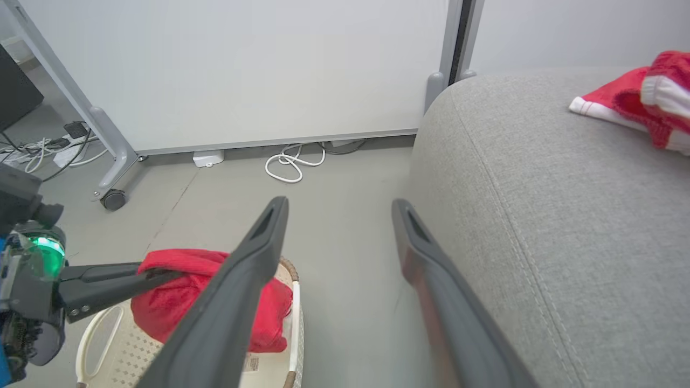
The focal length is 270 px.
Between the point at <123, 115> and the point at <77, 153>, which is further from where the shot was taken? -> the point at <77, 153>
Between the point at <596, 303> and the point at <157, 198>, which is further from where the shot was taken? -> the point at <157, 198>
Between the point at <522, 125> and the point at <309, 310>, which is further from where the shot was taken? -> the point at <309, 310>
If you measured straight from the point at <123, 115> to the point at <282, 24> with a ruler, what would you get? -> 21.8 in
what depth is the point at <282, 24> at -> 22.7 in
